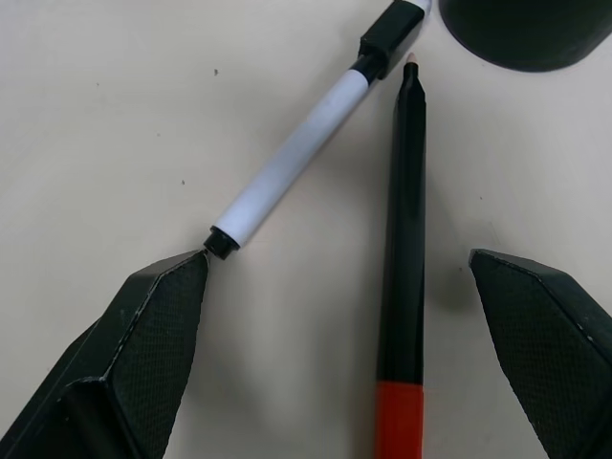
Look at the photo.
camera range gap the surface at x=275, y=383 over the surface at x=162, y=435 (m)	0.025
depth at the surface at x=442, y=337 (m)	0.096
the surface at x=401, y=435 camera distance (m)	0.082
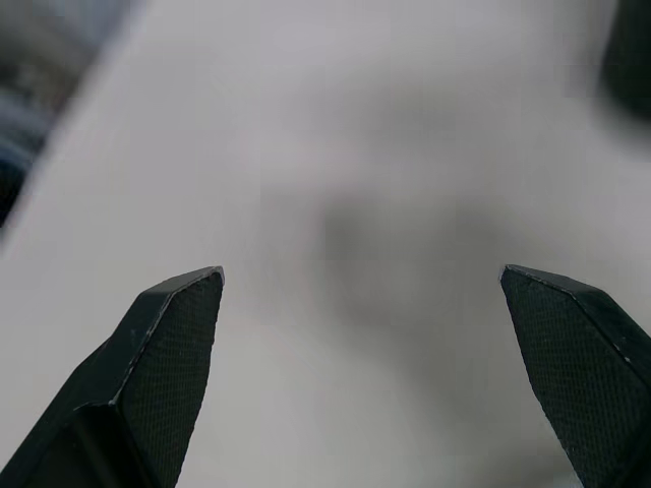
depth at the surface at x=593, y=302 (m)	0.072
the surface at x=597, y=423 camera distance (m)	0.066
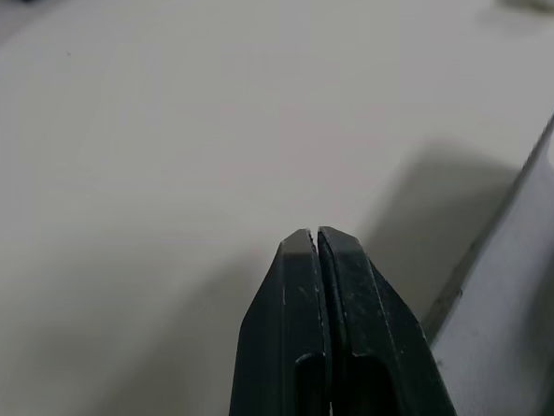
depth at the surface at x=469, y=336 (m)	0.111
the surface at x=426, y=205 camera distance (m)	0.141
